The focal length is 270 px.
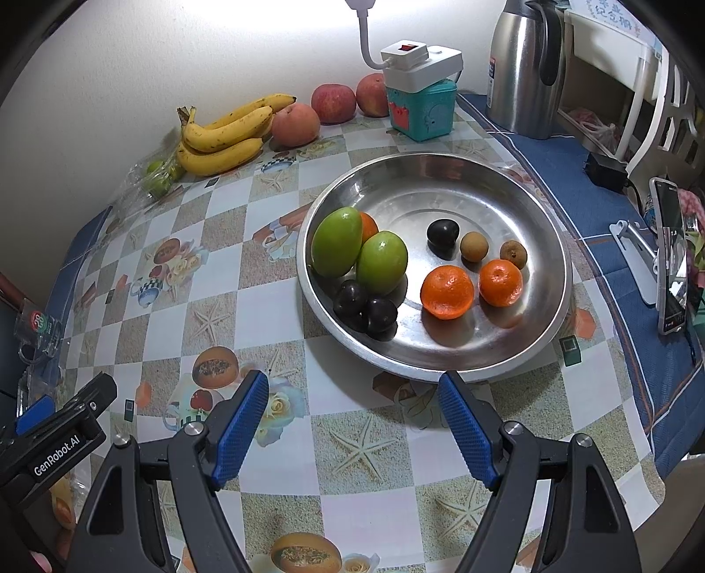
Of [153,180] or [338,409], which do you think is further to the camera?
[153,180]

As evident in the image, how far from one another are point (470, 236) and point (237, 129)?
0.358 meters

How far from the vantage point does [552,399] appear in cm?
15.6

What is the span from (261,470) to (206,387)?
89 millimetres

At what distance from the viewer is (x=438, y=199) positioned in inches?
10.13

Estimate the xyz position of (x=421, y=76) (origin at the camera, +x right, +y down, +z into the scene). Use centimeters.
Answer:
(8.1, -25.8, 22.0)

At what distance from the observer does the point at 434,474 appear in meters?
0.152

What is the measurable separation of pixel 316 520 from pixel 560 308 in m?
0.235

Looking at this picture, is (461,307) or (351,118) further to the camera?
(351,118)

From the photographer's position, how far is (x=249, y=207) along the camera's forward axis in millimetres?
300

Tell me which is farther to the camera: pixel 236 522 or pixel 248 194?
pixel 248 194

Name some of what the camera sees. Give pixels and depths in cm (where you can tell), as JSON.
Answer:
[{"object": "steel thermos", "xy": [525, 66]}, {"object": "white power strip", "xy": [421, 72]}, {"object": "steel bowl", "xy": [463, 185], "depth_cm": 25.2}, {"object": "stand", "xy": [637, 266]}]

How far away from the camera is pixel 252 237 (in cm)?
27.7

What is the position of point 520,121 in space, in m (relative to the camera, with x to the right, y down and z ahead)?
(0.268, -0.287, 0.292)

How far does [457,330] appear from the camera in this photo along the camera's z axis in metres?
0.197

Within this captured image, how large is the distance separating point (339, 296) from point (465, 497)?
0.172 meters

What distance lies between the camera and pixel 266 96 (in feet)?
1.095

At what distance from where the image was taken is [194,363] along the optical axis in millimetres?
221
